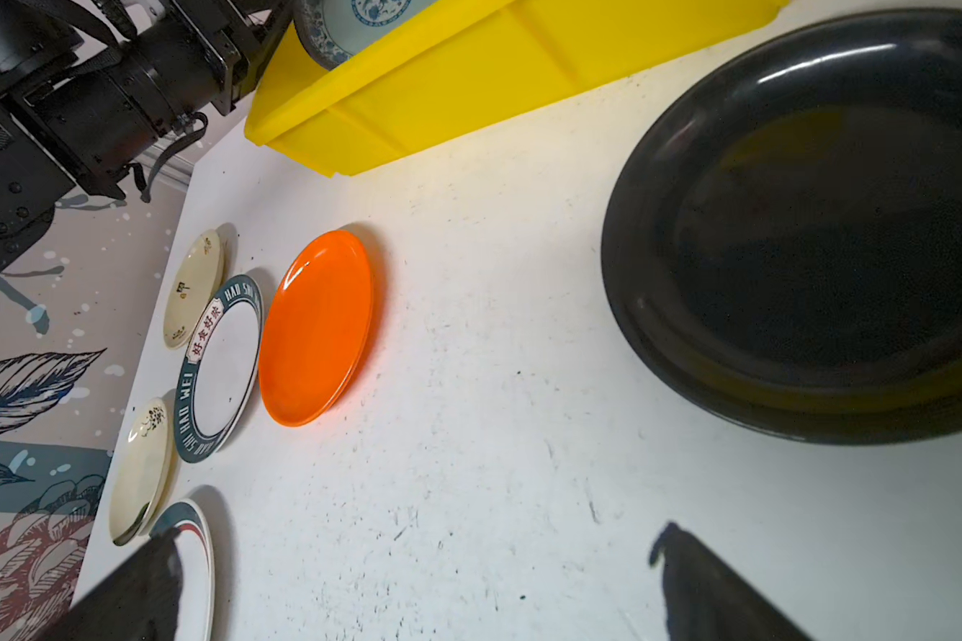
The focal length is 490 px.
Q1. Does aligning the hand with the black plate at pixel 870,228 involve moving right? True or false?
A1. True

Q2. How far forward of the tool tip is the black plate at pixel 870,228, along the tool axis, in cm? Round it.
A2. About 10 cm

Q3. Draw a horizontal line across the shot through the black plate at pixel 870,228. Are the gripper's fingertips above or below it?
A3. Below

